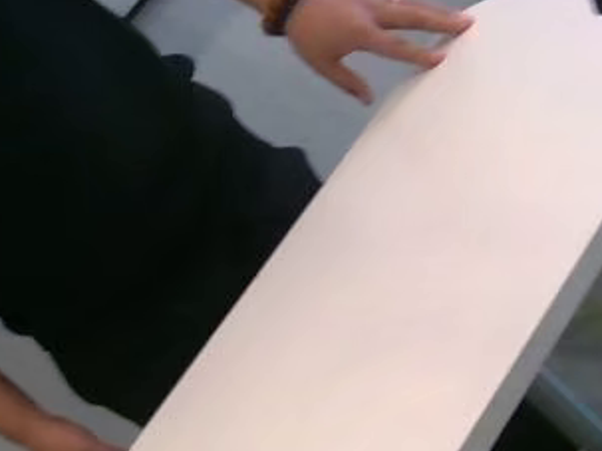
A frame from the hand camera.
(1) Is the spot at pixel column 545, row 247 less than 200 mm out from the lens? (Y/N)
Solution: N.
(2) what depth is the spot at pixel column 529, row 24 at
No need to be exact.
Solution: That's 654 mm.
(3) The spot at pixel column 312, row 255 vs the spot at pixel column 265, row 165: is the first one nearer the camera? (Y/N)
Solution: Y.
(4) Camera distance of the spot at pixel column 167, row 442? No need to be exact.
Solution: Roughly 629 mm.
